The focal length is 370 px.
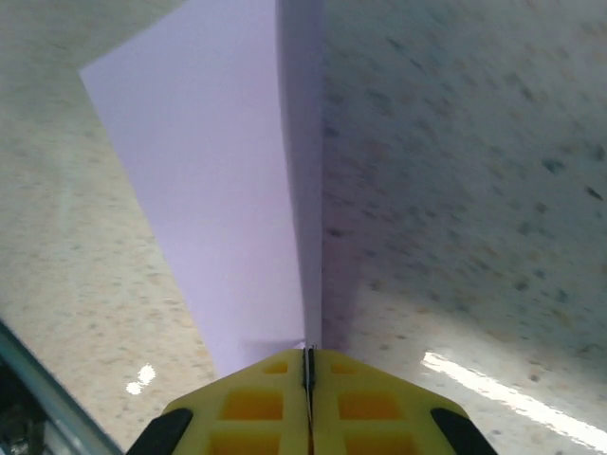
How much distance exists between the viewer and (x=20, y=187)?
288 millimetres

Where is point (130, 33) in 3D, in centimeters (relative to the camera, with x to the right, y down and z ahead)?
(-9.2, -10.4, 19.4)

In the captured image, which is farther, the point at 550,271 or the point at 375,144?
the point at 375,144

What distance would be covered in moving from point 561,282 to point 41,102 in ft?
1.03

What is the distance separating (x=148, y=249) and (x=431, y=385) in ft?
0.51

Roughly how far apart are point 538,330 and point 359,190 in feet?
0.23

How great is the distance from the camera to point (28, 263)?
0.29 m

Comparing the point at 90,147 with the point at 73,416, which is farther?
the point at 73,416

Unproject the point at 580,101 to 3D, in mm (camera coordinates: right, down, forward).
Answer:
(71, -34, 95)

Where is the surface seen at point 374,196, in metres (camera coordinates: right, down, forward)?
(0.024, -0.012, 0.129)

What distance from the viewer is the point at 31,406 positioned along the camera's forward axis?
1.032ft

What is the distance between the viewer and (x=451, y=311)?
4.65 inches

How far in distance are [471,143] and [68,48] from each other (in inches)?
9.71

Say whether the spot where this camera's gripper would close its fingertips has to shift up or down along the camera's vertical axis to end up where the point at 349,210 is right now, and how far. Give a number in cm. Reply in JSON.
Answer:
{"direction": "up", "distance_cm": 4.2}

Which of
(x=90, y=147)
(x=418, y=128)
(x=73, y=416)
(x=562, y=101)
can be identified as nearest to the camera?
(x=562, y=101)

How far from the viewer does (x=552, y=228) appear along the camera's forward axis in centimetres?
10.1

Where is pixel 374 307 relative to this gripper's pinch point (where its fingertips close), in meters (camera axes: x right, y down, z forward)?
(0.023, -0.007, 0.040)

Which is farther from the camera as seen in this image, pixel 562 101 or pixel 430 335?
pixel 430 335

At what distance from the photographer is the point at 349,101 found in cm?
13.0

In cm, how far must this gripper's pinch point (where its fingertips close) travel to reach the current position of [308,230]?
6.1

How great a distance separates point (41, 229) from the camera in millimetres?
275

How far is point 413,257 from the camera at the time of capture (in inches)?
4.85

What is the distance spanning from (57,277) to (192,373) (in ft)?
0.49

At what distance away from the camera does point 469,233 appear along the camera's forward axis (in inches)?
4.45

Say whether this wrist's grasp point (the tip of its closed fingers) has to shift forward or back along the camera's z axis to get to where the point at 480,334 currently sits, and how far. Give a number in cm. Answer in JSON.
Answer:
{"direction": "forward", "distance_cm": 2.1}

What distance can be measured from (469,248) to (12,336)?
390mm

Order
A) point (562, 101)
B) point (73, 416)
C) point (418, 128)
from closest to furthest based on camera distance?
point (562, 101), point (418, 128), point (73, 416)
